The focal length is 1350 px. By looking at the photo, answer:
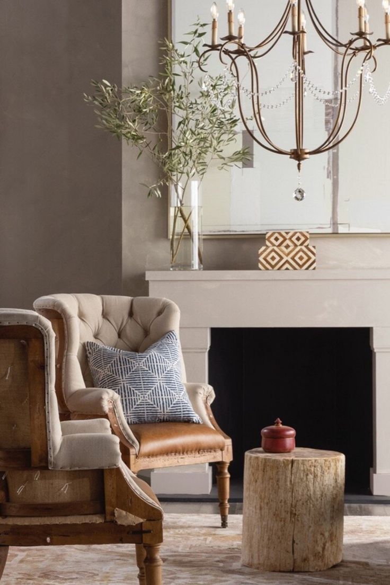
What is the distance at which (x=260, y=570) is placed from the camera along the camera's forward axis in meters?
4.80

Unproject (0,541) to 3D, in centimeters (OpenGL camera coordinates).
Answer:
(-52, -66, -361)

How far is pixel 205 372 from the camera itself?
23.7ft

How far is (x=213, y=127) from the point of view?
23.8 ft

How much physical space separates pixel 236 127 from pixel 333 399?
1703mm

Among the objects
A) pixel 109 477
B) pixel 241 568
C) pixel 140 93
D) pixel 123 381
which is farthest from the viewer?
pixel 140 93

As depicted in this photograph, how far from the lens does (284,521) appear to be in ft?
15.6

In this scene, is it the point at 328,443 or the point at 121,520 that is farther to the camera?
the point at 328,443

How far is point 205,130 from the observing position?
7.33m

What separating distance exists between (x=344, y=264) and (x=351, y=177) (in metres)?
0.48

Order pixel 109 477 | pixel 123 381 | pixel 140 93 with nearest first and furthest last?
pixel 109 477, pixel 123 381, pixel 140 93

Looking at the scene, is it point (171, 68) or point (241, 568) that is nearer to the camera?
point (241, 568)

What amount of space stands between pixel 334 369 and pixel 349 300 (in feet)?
2.77

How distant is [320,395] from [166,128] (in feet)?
5.91

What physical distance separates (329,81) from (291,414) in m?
1.95

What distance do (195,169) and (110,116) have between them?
21.3 inches

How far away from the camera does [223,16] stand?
7.54 metres

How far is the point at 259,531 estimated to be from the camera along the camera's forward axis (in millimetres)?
4827

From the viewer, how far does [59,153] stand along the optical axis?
27.4ft

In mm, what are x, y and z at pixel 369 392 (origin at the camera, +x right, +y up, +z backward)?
(968, -559, -7526)

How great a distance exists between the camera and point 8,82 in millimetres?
8385

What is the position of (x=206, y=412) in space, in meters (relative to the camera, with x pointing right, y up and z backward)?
(0.06, -0.56, -6.30)

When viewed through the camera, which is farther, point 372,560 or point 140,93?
point 140,93
